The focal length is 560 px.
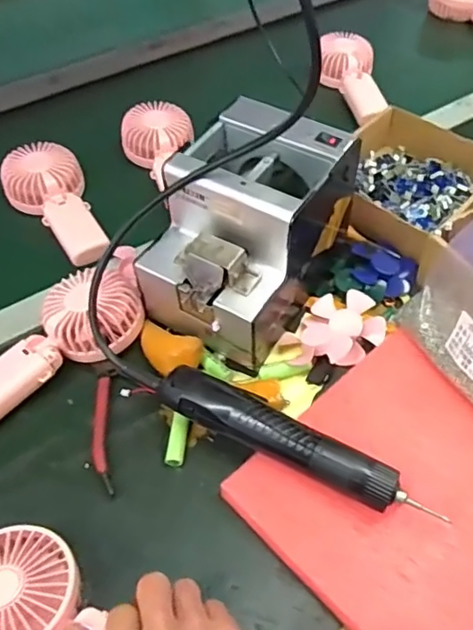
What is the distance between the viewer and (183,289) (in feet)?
1.576

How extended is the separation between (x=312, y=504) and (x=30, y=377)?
0.257 m

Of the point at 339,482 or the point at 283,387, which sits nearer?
the point at 339,482

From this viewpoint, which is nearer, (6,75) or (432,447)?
(432,447)

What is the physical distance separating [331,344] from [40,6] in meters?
0.962

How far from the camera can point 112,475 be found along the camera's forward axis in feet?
1.493

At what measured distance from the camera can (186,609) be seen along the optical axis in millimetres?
335

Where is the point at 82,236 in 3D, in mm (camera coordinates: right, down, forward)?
(-163, -83, 610)

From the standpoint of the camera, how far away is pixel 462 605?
37.2 cm

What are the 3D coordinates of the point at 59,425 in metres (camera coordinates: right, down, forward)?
(-0.151, 0.095, 0.487)

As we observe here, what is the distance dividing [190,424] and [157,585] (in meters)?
0.155

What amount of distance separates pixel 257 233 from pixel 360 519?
238mm

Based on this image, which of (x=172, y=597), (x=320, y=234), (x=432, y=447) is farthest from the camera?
(x=320, y=234)

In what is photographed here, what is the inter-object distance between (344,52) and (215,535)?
66.0 cm

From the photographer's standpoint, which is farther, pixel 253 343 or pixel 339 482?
pixel 253 343

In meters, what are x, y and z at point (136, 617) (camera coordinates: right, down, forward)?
(-0.058, 0.175, 0.325)

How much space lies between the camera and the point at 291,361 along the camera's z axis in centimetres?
51.0

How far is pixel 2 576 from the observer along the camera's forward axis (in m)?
0.369

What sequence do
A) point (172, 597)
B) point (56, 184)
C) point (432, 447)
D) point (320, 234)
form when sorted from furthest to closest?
point (56, 184), point (320, 234), point (432, 447), point (172, 597)

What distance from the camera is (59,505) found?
1.478 ft

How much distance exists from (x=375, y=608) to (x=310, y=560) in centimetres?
5.4

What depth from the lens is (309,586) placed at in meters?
0.402

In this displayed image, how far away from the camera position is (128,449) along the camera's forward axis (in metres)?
0.466
